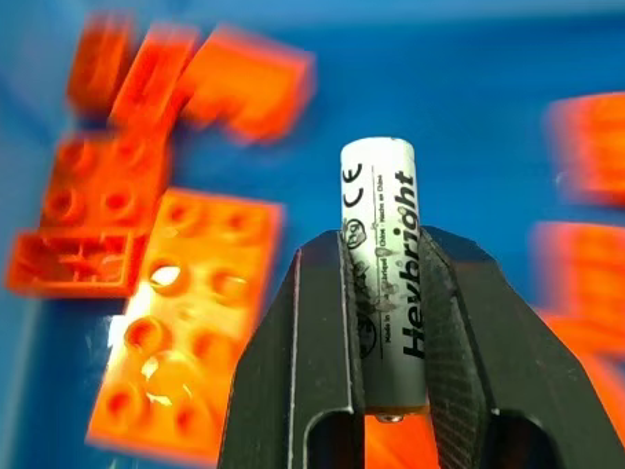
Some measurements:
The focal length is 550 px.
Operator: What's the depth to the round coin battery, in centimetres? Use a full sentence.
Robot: I can't tell, because I don't see any round coin battery.
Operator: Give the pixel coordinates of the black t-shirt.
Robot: I can't answer that: there isn't a black t-shirt in the photo.
